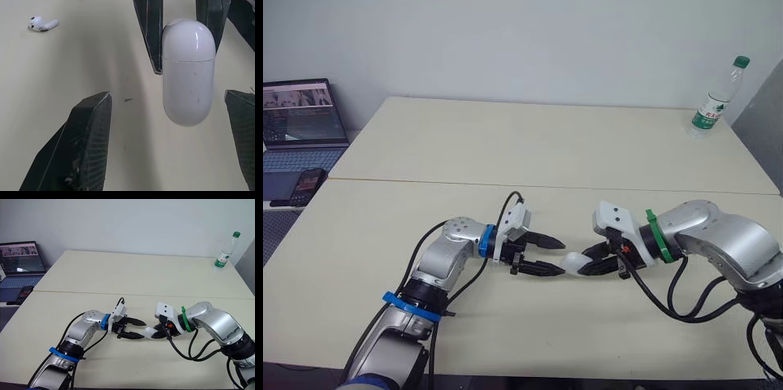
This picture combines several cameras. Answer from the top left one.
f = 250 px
the glossy white earbud case at x=188, y=75 long side	44mm
required jaw opening for the glossy white earbud case at x=188, y=75	20mm
